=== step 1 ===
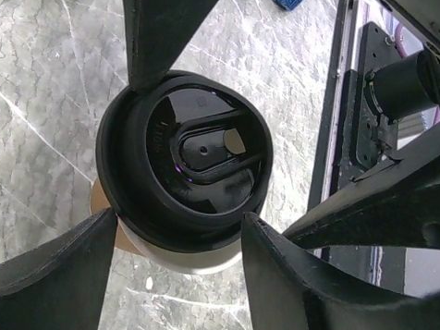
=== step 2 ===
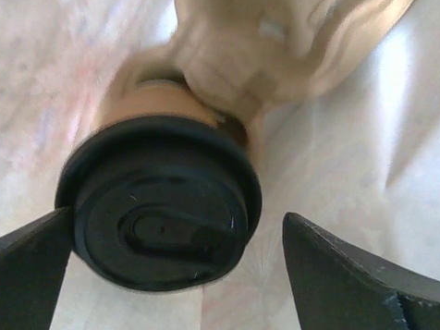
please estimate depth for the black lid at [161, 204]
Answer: 13.2 cm
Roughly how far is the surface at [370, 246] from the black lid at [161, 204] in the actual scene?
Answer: 16.5 cm
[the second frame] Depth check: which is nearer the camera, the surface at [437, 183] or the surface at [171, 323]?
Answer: the surface at [437, 183]
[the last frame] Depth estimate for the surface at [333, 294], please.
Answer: 9.9 cm
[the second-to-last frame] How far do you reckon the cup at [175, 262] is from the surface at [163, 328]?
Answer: 11.2 cm
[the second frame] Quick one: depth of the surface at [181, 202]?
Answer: 13.2 cm
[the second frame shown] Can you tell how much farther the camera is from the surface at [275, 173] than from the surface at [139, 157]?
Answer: 13.2 cm
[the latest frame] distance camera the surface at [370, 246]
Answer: 23.9 cm
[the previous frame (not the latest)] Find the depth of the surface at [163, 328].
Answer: 24.6 cm
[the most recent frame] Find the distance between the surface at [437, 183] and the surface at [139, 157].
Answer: 18.1 cm
